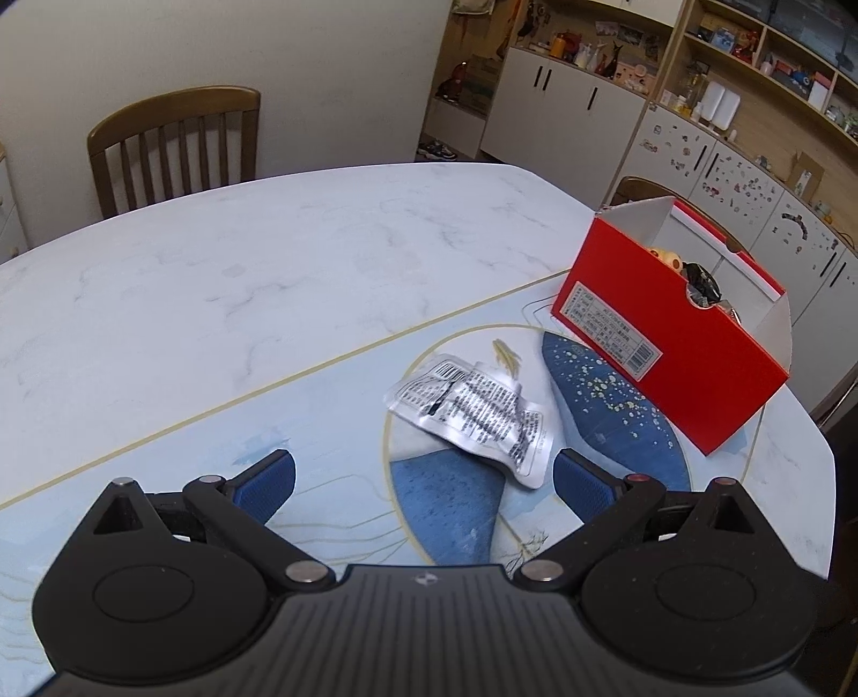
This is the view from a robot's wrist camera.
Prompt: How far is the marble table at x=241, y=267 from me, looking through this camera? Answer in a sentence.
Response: From the lens, the marble table is about 32 cm away.

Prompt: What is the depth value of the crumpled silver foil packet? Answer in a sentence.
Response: In this image, the depth of the crumpled silver foil packet is roughly 25 cm.

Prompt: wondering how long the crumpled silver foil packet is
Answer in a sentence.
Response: The overall length of the crumpled silver foil packet works out to 10 cm.

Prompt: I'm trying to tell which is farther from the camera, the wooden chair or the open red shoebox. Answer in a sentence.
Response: Seen from the camera, of the wooden chair and the open red shoebox the further one is the wooden chair.

